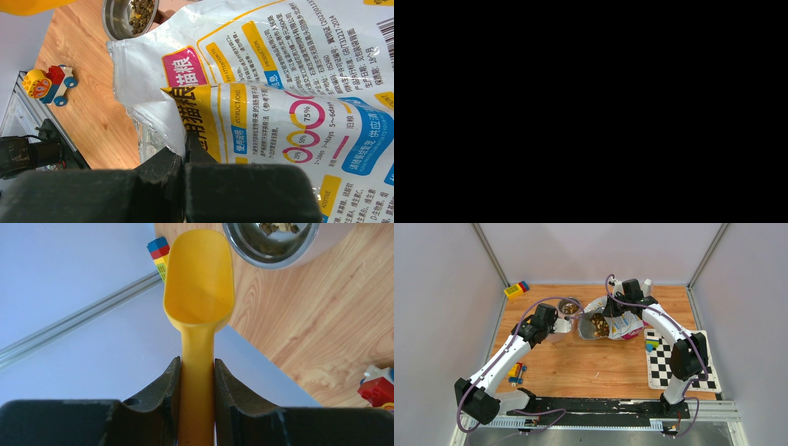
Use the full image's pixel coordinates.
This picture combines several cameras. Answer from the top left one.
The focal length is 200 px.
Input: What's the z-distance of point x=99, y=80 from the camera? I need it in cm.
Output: 45.7 cm
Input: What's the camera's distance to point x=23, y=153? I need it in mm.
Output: 426 mm
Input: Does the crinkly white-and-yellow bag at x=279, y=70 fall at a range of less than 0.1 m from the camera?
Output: no
